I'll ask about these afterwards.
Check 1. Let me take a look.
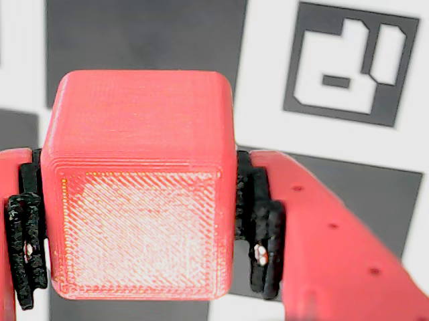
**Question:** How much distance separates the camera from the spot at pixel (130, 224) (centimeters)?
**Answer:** 9.6 centimetres

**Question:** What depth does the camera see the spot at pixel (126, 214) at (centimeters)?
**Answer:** 9.5 centimetres

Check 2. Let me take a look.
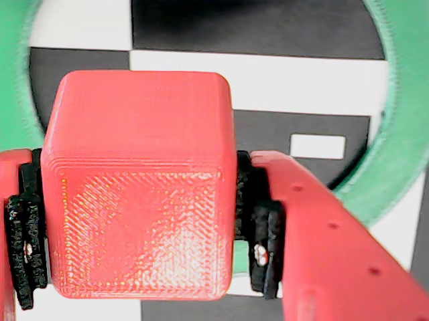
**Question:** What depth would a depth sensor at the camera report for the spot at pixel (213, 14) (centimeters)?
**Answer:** 9.6 centimetres

